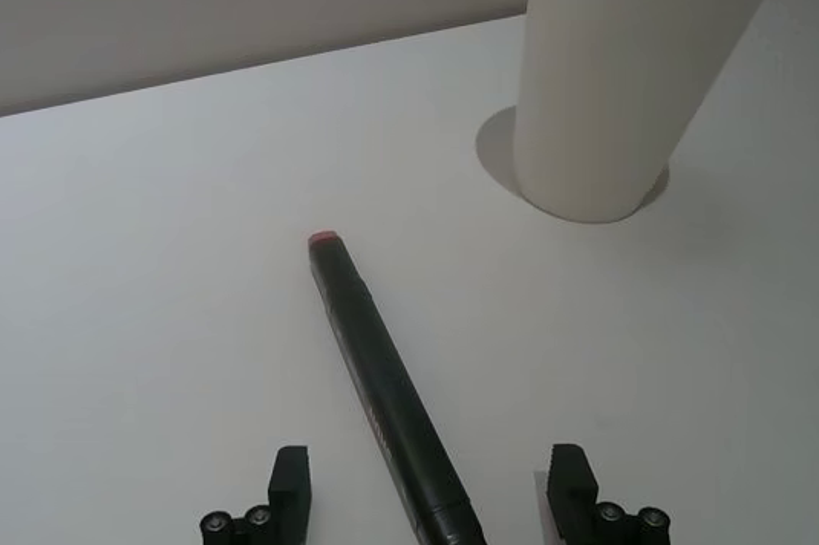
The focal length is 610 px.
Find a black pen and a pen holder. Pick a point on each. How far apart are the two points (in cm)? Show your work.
Black pen: at (429, 484), depth: about 16.8 cm
Pen holder: at (626, 48), depth: about 19.7 cm
Offset across the image: about 15.2 cm
Depth offset = 19.7 - 16.8 = 2.9 cm
Straight-line distance = sqrt(offset across the image^2 + depth offset^2) = sqrt(15.2^2 + 2.9^2) = 15.5 cm
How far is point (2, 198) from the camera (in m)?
0.253
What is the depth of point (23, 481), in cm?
17.7
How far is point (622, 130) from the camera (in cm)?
22.4
